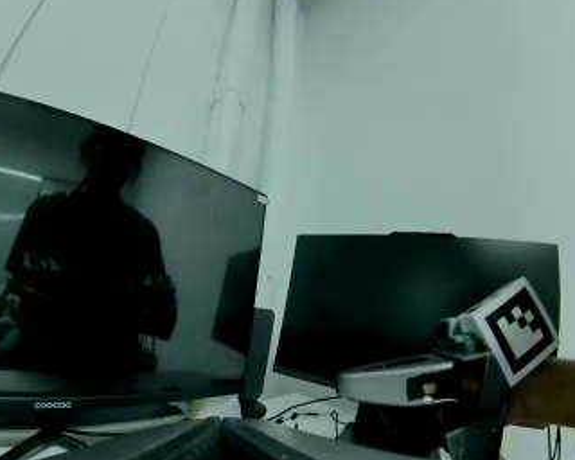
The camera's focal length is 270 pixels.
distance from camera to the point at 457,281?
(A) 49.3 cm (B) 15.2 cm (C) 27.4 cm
(A) 49.3 cm
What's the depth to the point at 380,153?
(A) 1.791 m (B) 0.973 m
(B) 0.973 m
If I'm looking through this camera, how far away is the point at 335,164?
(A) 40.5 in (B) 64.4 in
(A) 40.5 in
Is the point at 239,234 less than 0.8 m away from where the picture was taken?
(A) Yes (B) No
(A) Yes
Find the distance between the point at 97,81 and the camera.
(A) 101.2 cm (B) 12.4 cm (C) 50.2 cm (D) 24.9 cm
(C) 50.2 cm
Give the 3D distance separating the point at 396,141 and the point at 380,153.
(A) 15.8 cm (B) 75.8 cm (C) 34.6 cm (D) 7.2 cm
(D) 7.2 cm
